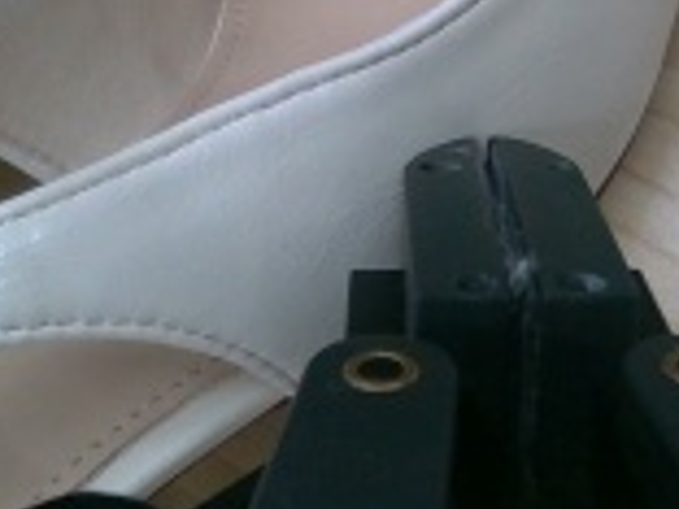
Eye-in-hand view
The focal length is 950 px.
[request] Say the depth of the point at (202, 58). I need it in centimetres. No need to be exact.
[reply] The camera is 16 cm from the point at (202, 58).
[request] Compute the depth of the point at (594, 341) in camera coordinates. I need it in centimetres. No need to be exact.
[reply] Around 7 cm.
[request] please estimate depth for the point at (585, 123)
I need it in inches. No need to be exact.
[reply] Close to 4 in.
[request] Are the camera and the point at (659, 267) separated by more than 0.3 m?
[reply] no
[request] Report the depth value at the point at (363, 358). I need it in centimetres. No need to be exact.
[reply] It's about 7 cm away.
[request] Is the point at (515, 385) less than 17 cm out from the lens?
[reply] yes
